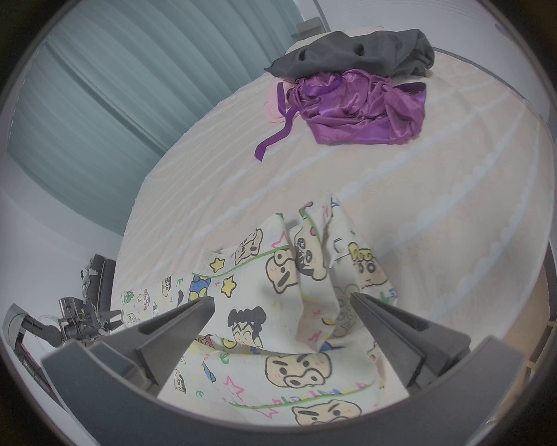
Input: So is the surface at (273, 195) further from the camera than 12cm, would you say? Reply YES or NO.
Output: YES.
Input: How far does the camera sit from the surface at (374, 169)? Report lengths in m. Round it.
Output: The surface at (374, 169) sits about 0.16m away.
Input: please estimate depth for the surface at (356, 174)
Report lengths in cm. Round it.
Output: It's roughly 17cm from the lens.
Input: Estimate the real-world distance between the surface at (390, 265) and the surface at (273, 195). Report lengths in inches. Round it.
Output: Straight line: 7in.
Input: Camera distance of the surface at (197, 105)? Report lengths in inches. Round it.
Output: Close to 39in.
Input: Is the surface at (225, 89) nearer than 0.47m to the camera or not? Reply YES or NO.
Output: NO.
